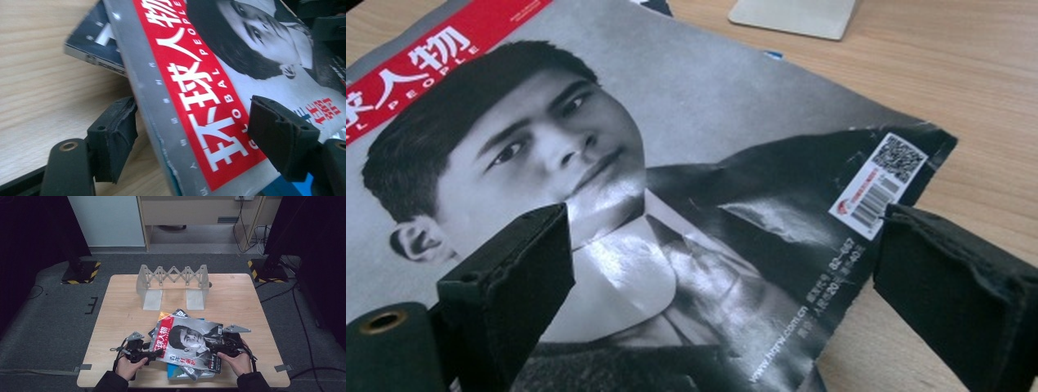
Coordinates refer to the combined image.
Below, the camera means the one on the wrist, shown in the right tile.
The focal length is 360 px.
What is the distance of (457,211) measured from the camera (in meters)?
0.136

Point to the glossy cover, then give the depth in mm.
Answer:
(673, 245), 112 mm

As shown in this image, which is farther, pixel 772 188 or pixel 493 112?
pixel 493 112

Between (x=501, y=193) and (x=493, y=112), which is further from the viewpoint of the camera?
(x=493, y=112)

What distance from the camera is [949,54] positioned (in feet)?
0.675

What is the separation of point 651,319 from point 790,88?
3.85 inches

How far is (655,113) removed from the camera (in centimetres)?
14.2

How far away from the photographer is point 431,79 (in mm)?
183

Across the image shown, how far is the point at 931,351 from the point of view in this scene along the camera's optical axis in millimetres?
133

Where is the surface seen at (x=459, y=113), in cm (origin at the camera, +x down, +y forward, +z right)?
(-3.8, 16.4, -10.8)

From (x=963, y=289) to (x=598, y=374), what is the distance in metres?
0.078

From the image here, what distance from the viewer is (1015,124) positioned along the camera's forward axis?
0.573ft

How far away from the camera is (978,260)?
0.061 m

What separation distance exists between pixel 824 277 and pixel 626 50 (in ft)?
0.432

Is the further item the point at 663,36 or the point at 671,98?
the point at 663,36

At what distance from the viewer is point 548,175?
136 mm

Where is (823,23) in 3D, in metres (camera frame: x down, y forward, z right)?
(-0.115, 0.237, 0.089)
